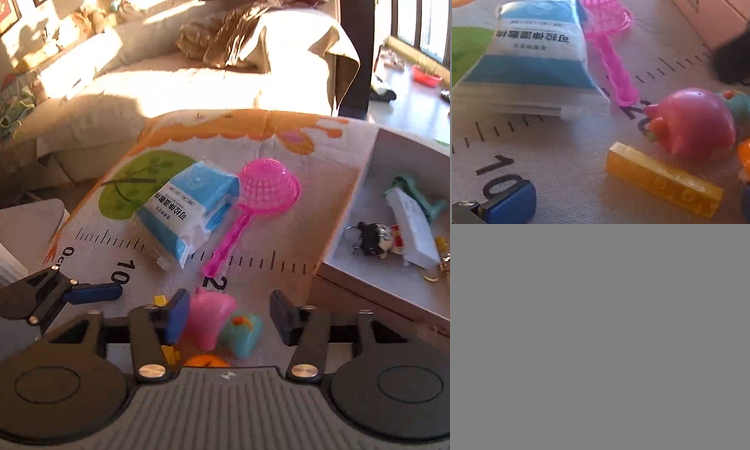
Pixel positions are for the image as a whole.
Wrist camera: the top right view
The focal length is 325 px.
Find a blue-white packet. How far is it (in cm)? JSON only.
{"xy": [539, 52], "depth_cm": 18.5}
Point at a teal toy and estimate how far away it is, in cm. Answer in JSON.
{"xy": [743, 110], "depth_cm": 18.4}
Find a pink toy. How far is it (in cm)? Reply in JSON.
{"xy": [694, 129], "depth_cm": 16.6}
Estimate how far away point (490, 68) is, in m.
0.177
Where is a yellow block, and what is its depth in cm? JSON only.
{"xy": [664, 181], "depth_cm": 15.9}
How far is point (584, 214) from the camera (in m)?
0.156
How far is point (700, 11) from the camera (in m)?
0.284
